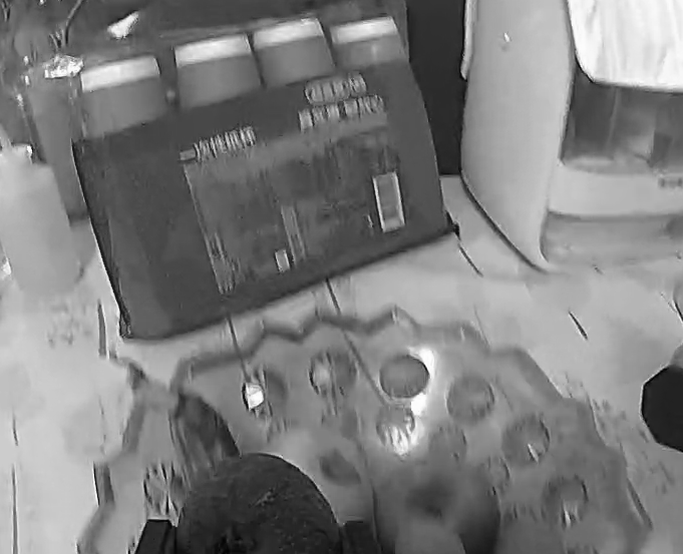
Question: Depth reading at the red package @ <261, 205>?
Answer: Approximately 0.436 meters.

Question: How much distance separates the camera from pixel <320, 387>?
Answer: Approximately 0.372 meters.

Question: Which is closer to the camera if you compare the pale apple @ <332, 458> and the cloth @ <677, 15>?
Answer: The pale apple.

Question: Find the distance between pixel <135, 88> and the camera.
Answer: Approximately 0.387 meters.

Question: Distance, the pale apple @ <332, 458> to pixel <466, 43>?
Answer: Approximately 0.400 meters.

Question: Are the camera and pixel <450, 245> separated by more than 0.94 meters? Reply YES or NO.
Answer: NO.

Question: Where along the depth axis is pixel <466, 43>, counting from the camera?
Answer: Approximately 0.531 meters.

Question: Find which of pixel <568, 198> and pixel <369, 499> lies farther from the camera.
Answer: Pixel <568, 198>.

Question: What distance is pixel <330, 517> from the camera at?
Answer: Approximately 0.110 meters.

